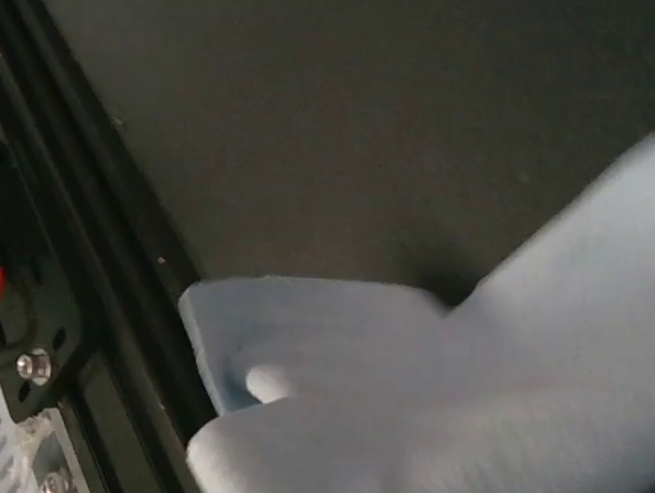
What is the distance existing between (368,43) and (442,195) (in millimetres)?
50

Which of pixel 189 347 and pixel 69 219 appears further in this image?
pixel 69 219

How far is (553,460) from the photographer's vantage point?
8.6 cm

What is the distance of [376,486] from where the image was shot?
0.270ft

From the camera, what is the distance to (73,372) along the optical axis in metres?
0.219

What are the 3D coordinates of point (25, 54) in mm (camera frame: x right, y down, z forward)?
(-144, -92, 282)

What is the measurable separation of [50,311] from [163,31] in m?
0.113

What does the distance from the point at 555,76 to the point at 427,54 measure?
3.3cm

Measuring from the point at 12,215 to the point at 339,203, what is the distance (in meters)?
0.153

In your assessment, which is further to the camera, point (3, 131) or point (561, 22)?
point (3, 131)

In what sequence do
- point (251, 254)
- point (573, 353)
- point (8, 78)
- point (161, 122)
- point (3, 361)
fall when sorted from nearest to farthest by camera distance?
1. point (573, 353)
2. point (251, 254)
3. point (161, 122)
4. point (3, 361)
5. point (8, 78)

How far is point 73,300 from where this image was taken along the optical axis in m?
0.212

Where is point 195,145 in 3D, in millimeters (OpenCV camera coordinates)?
(-46, -35, 206)

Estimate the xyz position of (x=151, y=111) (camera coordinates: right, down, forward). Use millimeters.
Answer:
(-66, -50, 223)

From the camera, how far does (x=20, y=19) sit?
0.296 m

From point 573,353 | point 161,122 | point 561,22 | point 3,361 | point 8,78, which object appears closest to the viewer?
point 573,353

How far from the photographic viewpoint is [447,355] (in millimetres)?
123

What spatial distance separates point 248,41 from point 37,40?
0.146m

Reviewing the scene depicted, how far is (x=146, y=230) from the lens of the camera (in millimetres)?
216

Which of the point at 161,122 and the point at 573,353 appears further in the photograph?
the point at 161,122

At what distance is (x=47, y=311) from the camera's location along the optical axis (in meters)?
0.222

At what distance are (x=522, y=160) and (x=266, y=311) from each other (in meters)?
0.073

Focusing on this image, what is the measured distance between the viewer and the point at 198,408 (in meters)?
0.190
